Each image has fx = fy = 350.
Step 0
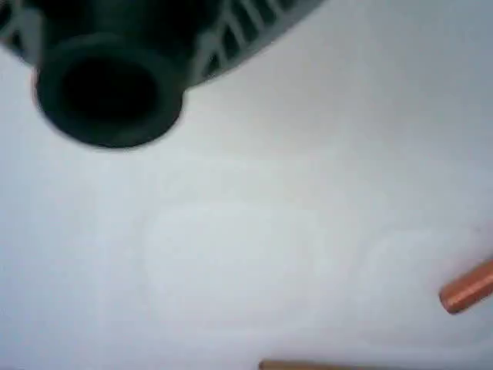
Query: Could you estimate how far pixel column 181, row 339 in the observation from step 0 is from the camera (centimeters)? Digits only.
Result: 17.0
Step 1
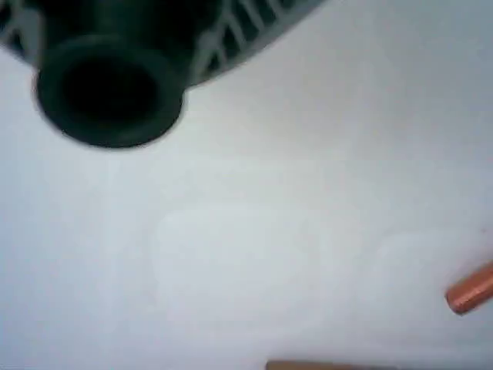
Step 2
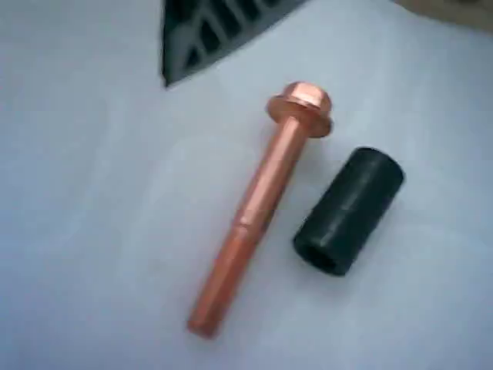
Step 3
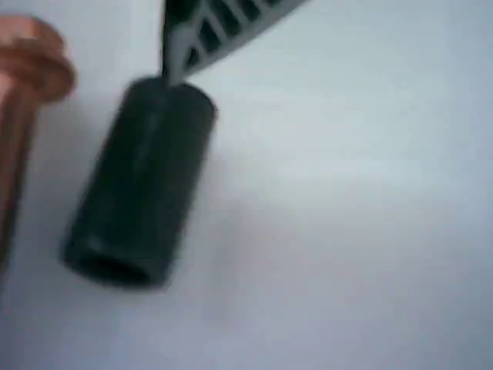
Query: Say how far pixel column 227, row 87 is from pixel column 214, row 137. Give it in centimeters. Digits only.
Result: 2.4
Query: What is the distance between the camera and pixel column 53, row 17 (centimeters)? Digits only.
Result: 15.1
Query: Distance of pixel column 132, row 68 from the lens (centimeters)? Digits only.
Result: 15.7
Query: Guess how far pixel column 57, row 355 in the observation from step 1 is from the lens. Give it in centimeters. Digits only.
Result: 16.7
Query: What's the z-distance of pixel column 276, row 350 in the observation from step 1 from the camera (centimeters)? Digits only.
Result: 17.1
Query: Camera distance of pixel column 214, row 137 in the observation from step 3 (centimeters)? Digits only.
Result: 16.5
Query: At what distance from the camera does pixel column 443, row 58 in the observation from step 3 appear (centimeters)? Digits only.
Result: 14.1
